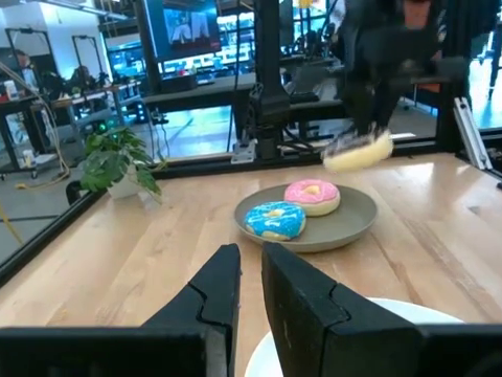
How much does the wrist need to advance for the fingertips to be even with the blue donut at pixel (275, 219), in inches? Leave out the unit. 12.2
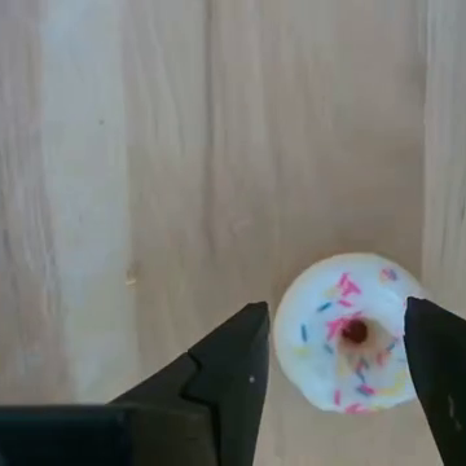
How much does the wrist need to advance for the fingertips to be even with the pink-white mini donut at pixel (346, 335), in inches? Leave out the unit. 0.6
